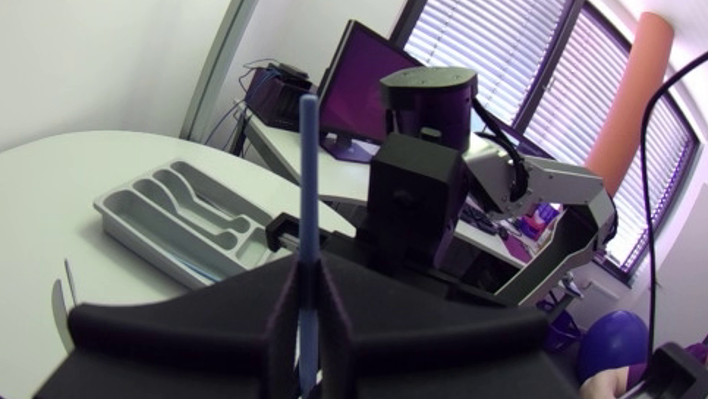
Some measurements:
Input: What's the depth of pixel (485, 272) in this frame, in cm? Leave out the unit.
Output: 196.4
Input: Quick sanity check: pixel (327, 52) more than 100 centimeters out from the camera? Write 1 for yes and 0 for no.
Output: 1
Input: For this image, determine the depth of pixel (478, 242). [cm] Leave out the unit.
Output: 141.2
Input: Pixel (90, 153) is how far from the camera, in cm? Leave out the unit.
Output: 57.5
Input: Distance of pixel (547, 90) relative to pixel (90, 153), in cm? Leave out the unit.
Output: 280.0
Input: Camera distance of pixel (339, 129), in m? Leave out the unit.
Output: 1.349
